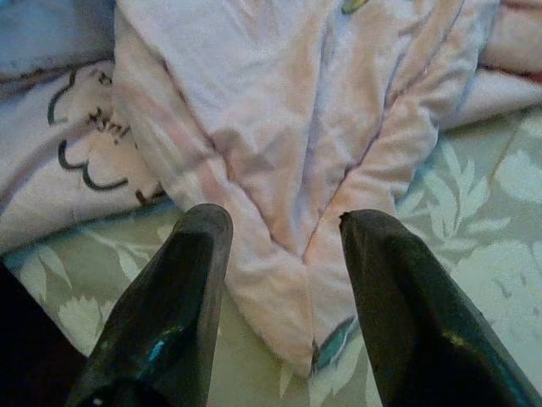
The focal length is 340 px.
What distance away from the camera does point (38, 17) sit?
20.6 centimetres

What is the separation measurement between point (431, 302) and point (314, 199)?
0.127m

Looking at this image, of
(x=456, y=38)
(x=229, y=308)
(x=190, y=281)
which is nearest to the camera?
(x=190, y=281)

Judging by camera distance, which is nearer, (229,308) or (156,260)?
(156,260)

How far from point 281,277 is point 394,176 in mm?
92

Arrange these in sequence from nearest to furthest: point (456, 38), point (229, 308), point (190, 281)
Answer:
1. point (190, 281)
2. point (229, 308)
3. point (456, 38)

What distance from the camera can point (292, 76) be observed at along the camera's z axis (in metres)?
0.199

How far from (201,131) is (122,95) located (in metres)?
0.051

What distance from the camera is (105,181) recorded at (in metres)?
0.185

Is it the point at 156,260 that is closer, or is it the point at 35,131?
the point at 156,260

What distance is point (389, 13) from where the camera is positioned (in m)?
0.225

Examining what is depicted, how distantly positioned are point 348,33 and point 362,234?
17.8 centimetres

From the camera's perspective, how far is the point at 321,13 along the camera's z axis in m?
0.220

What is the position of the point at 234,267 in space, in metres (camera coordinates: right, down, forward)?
(-0.018, 0.032, 0.168)

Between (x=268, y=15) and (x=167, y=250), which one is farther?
(x=268, y=15)

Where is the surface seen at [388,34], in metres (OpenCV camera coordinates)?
(0.076, -0.109, 0.217)

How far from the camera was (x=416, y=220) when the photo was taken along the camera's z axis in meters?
0.209

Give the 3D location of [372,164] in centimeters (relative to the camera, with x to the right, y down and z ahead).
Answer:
(6.0, -2.2, 19.8)

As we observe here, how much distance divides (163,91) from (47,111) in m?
0.076

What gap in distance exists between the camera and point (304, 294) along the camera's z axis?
0.165 metres

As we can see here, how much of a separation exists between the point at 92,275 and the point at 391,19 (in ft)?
0.804

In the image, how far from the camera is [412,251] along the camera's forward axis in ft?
0.235

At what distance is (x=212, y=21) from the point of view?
0.196 meters
